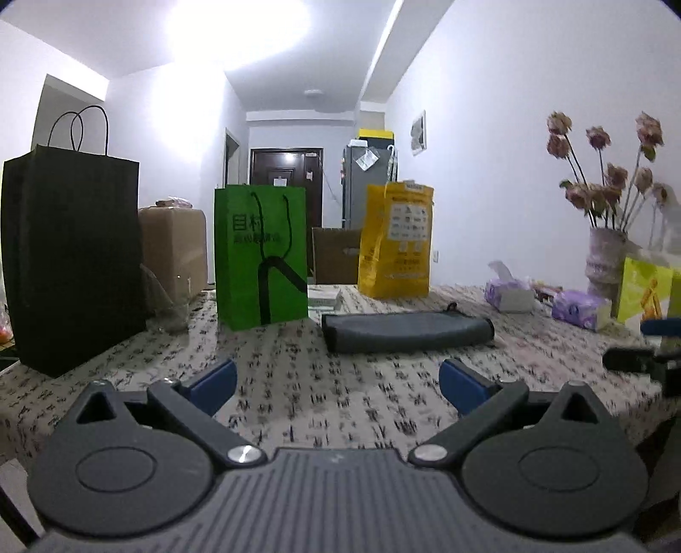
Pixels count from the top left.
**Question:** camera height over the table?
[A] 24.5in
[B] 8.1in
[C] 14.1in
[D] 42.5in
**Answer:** B

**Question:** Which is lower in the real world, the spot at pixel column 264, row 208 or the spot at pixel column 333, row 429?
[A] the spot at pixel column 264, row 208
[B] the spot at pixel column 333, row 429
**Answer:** B

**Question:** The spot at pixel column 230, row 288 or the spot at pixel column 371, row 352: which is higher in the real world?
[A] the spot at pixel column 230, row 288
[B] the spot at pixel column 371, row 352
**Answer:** A

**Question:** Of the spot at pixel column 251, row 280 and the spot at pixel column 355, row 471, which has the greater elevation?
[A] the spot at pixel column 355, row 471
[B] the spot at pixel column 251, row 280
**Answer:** A

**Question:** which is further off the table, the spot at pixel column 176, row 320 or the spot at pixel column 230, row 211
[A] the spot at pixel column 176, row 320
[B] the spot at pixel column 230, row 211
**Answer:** B

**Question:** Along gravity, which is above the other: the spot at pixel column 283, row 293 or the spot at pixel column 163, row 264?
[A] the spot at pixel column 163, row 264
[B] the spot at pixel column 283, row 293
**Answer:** A

